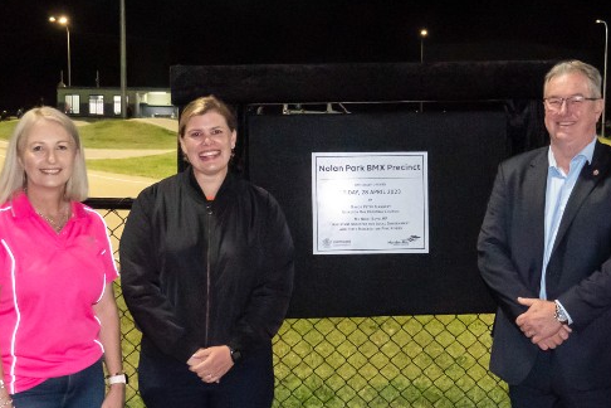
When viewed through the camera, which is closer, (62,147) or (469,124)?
(62,147)

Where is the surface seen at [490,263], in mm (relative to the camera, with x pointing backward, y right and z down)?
(-3655, 672, 216)

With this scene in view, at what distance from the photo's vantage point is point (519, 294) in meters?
3.59

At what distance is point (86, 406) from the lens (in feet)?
10.8

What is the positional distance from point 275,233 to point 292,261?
125mm

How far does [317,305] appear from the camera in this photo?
422 centimetres

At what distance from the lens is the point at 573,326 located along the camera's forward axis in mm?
3462

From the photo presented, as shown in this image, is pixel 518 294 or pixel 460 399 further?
pixel 460 399

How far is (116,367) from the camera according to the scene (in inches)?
137

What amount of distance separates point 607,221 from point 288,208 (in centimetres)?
133

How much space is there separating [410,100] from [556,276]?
921 millimetres

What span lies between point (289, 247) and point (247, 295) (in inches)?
9.0

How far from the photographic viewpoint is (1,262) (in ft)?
10.2

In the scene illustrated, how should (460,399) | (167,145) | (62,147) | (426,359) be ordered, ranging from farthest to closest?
1. (167,145)
2. (426,359)
3. (460,399)
4. (62,147)

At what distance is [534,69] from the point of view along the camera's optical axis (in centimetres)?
396

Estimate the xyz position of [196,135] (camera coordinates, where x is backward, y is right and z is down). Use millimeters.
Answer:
(-3523, -366, -231)

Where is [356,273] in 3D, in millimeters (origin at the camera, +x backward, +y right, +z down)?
(-4205, 211, 289)

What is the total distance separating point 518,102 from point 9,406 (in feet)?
7.36

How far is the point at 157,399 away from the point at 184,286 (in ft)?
1.35

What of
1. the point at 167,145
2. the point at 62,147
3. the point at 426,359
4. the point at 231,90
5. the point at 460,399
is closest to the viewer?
the point at 62,147

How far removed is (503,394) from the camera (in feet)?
23.1

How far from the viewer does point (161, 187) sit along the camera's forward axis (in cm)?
363
